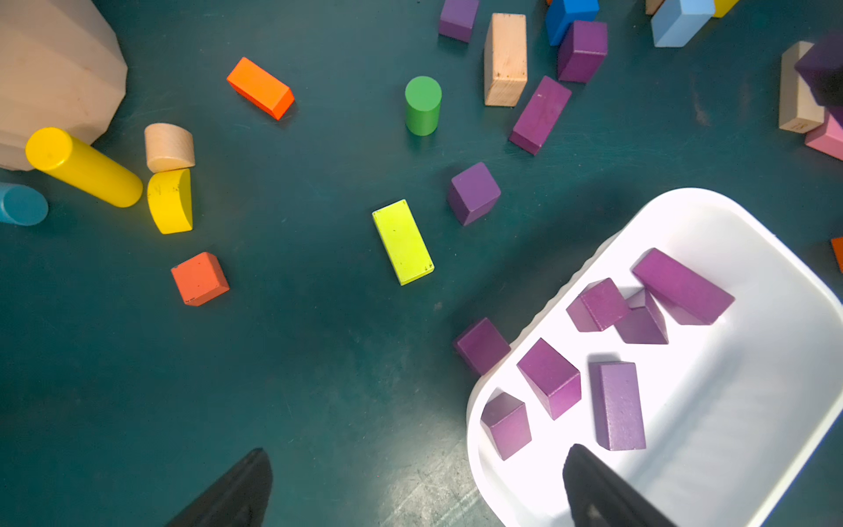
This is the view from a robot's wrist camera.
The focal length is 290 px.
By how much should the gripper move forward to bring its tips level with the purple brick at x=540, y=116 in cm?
22.6 cm
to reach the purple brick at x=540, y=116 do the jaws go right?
Yes
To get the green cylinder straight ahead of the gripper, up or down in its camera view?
Up
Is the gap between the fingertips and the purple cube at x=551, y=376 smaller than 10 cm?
No
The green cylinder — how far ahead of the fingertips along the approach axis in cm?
21.4 cm
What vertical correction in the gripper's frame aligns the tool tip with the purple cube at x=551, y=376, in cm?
6.5 cm down
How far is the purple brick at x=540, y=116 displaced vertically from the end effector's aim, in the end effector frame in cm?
9.5 cm up
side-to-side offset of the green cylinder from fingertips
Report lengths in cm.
0.6 cm to the right
